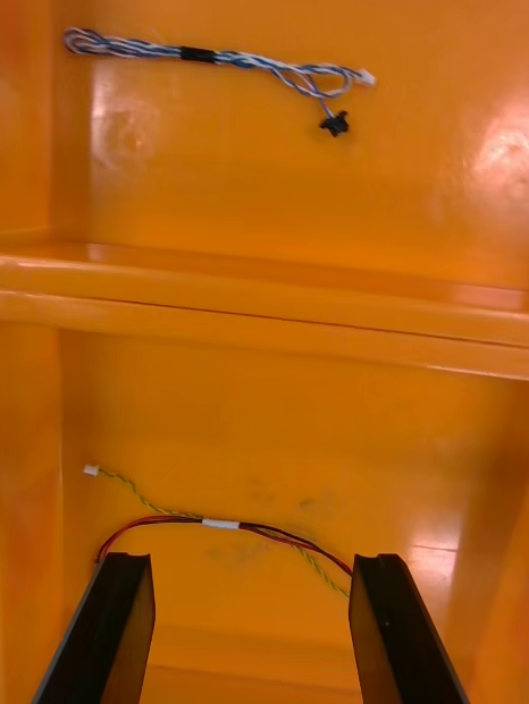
Of the spot at (175, 261) and the spot at (322, 672), the camera is farther from the spot at (322, 672).
The spot at (49, 192) appears at a camera distance of 24.2cm.
In the comparison between the spot at (463, 399) and the spot at (28, 213), the closer to the camera is the spot at (28, 213).
Judging by eye, the spot at (438, 611) is 31.2cm from the camera.
Taking depth into account, the spot at (438, 611) and the spot at (89, 95) are 38.9cm apart.
The camera sees the spot at (89, 95) at a depth of 22.9cm.
The distance from the spot at (463, 399) to the spot at (322, 672) is 22.8cm.
Measured point to point, the spot at (175, 261) and the spot at (49, 192) are 8.8cm apart.
